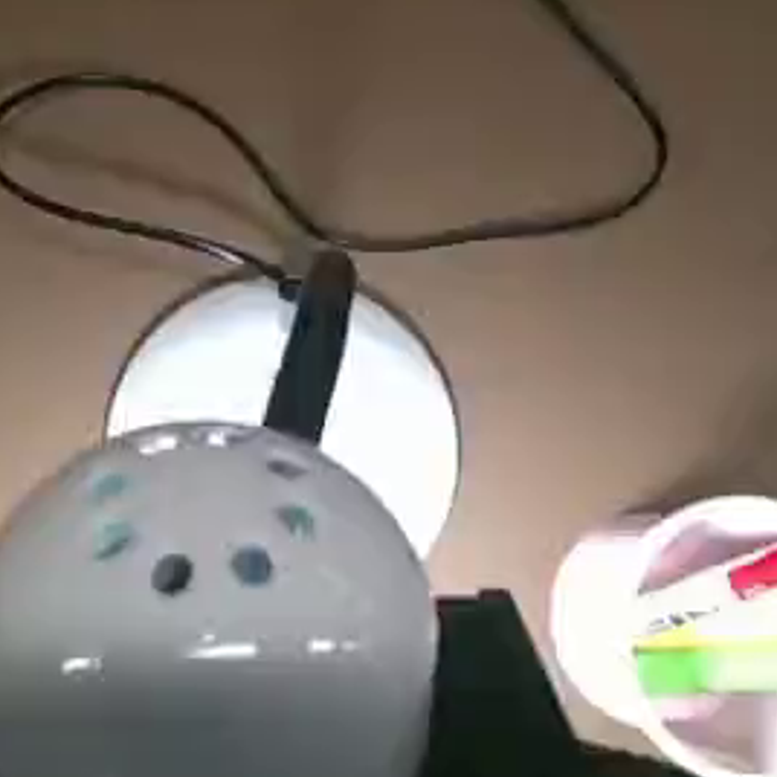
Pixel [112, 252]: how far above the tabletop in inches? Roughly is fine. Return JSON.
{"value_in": 0}

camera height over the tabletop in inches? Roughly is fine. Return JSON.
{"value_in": 18}

